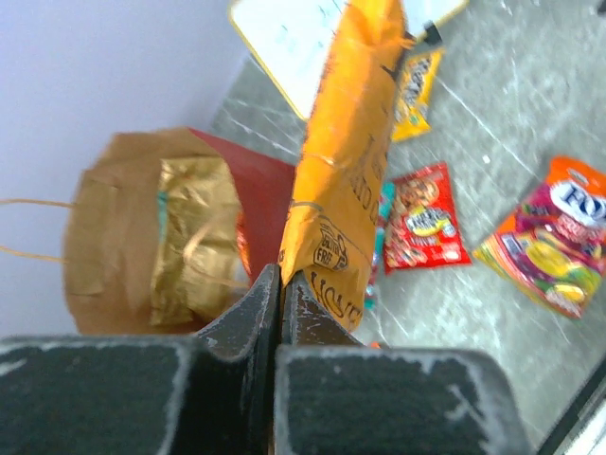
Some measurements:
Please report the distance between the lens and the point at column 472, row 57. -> roughly 53 cm
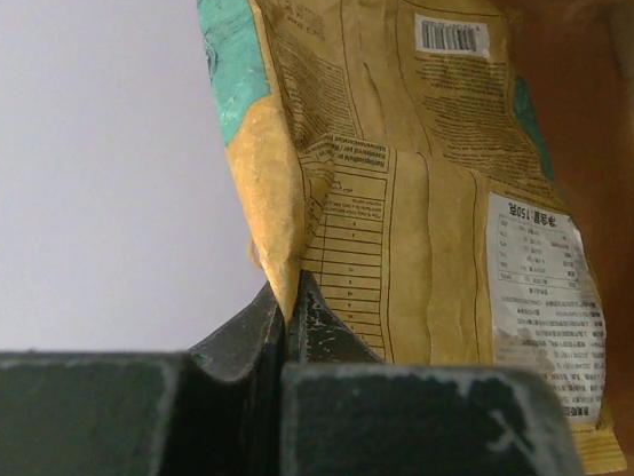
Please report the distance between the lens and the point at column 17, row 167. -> roughly 36 cm
